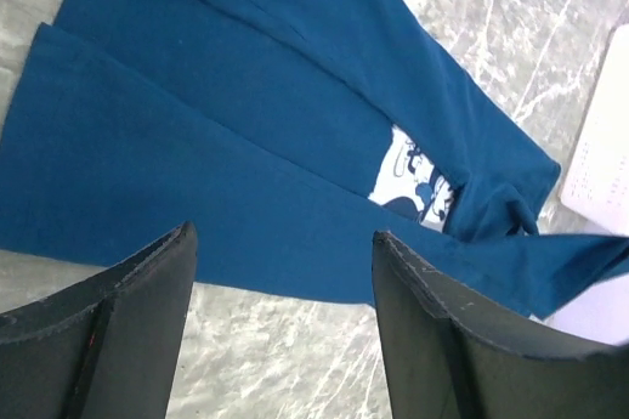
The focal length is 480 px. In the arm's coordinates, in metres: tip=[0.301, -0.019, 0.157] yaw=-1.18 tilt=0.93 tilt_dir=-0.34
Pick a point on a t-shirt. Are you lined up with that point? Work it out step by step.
T-shirt: pixel (231, 120)
Where the gripper would land if lowered vertically: (114, 166)
Offset right in the picture ≈ 0.076 m
Offset up in the picture ≈ 0.019 m
Picture right, in the arm's axes = (cos(yaw), sin(yaw)) = (cos(-1.18), sin(-1.18)) = (0.381, -0.925)
Picture up, in the arm's axes = (-sin(yaw), cos(yaw)) = (0.925, 0.381)
Move = offset right × picture right + offset up × picture up = 0.076 × (0.381, -0.925) + 0.019 × (0.925, 0.381) = (0.047, -0.063) m
Target = tip + move = (0.301, -0.019) + (0.047, -0.063) = (0.348, -0.082) m
Distance to move = √(0.047² + (-0.063)²) = 0.079 m
Lined up (within 0.02 m)? 0.079 ≥ 0.02, so no
